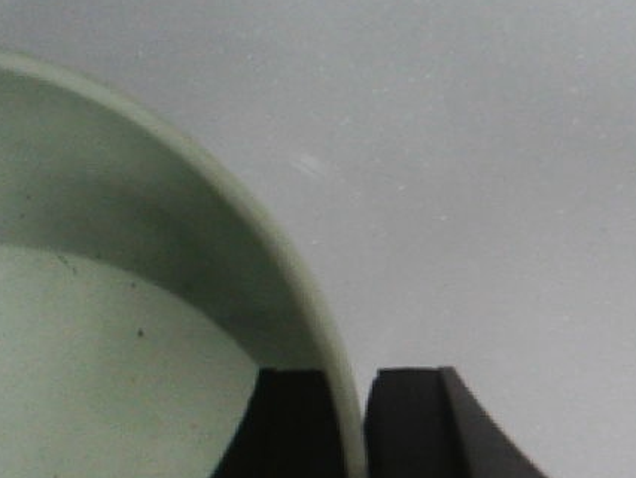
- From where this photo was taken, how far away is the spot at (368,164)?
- around 19.6 cm
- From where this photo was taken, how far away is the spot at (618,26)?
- around 18.7 cm
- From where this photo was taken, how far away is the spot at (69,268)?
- around 15.8 cm
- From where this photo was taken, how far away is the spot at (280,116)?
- around 19.8 cm
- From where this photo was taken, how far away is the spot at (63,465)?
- around 15.6 cm
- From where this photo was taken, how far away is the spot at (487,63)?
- around 19.1 cm
